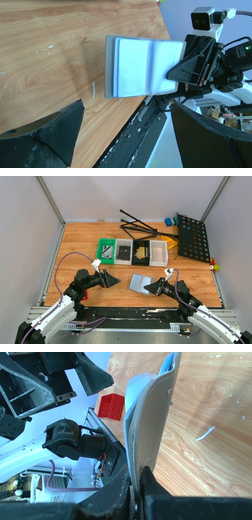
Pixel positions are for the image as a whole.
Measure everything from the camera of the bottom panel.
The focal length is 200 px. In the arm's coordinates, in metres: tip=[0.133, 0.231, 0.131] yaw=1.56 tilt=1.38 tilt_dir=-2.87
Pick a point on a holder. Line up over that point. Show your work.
Holder: pixel (152, 422)
Going straight down, the gripper lands at: (233, 481)
Error right in the image ≈ 0.028 m, ignoring height (the point only appears left of the landing spot because of the viewpoint)
Error up in the image ≈ 0.025 m
Image right, in the arm's axes = (cos(yaw), sin(yaw)) = (cos(1.56), sin(1.56)) = (0.011, 1.000)
Image up, in the arm's axes = (-sin(yaw), cos(yaw)) = (-1.000, 0.011)
Move = error right * image right + error up * image up = 0.028 * (0.011, 1.000) + 0.025 * (-1.000, 0.011) = (-0.025, 0.028) m
New position = tip + move = (0.133, 0.231) + (-0.025, 0.028) = (0.108, 0.259) m
Length of the move = sqrt((-0.025)^2 + 0.028^2) = 0.038 m
Already lined up (within 0.02 m)? 0.038 >= 0.02, so no
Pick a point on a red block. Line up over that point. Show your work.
Red block: pixel (111, 407)
Going straight down, the gripper lands at: (233, 481)
Error right in the image ≈ -0.279 m
Error up in the image ≈ 0.223 m
Image right, in the arm's axes = (cos(yaw), sin(yaw)) = (cos(1.56), sin(1.56)) = (0.011, 1.000)
Image up, in the arm's axes = (-sin(yaw), cos(yaw)) = (-1.000, 0.011)
Move = error right * image right + error up * image up = -0.279 * (0.011, 1.000) + 0.223 * (-1.000, 0.011) = (-0.226, -0.277) m
New position = tip + move = (0.133, 0.231) + (-0.226, -0.277) = (-0.093, -0.046) m
Length of the move = sqrt((-0.226)^2 + (-0.277)^2) = 0.357 m
Already lined up (within 0.02 m)? 0.357 >= 0.02, so no
